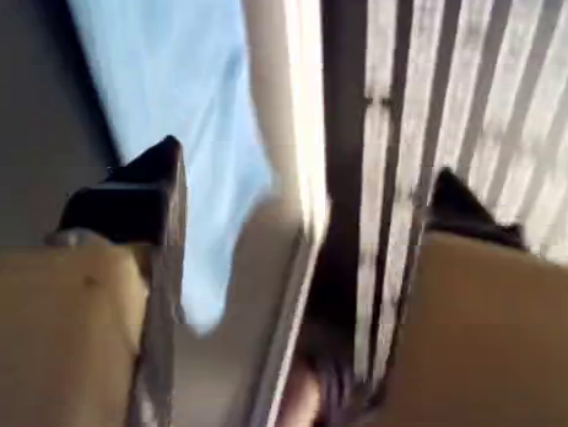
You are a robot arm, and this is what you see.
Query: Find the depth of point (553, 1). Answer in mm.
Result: 583 millimetres from the camera.
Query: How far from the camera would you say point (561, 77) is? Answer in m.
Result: About 0.651 metres.
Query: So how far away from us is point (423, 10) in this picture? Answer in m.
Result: Roughly 0.622 metres.
